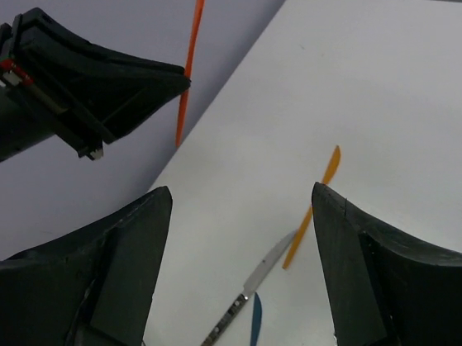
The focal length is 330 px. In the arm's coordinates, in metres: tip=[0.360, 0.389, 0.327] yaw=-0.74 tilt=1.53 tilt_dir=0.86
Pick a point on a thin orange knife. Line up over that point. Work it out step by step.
Thin orange knife: at (332, 166)
Spot straight below the gripper: (399, 305)
Error right in the image ~ -0.041 m
Error up in the image ~ 0.184 m
Image right, in the arm's axes = (cos(yaw), sin(yaw)) = (cos(-0.74), sin(-0.74)) = (0.738, -0.674)
Image up, in the arm's axes = (-sin(yaw), cos(yaw)) = (0.674, 0.738)
Move = error right * image right + error up * image up = -0.041 * (0.738, -0.674) + 0.184 * (0.674, 0.738) = (0.094, 0.163) m
Goal = tip + move = (0.360, 0.389) + (0.094, 0.163) = (0.454, 0.552) m
Length of the move = sqrt(0.094**2 + 0.163**2) = 0.188 m
Lined up to begin with (within 0.02 m)? 0.188 >= 0.02, so no
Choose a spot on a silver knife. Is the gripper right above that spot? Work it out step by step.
Silver knife: at (276, 253)
Spot straight below the gripper: (399, 305)
Error right in the image ~ -0.142 m
Error up in the image ~ 0.081 m
Image right, in the arm's axes = (cos(yaw), sin(yaw)) = (cos(-0.74), sin(-0.74)) = (0.738, -0.674)
Image up, in the arm's axes = (-sin(yaw), cos(yaw)) = (0.674, 0.738)
Move = error right * image right + error up * image up = -0.142 * (0.738, -0.674) + 0.081 * (0.674, 0.738) = (-0.050, 0.155) m
Goal = tip + move = (0.360, 0.389) + (-0.050, 0.155) = (0.310, 0.544) m
Length of the move = sqrt((-0.050)**2 + 0.155**2) = 0.163 m
Lined up (within 0.02 m)? 0.163 >= 0.02, so no
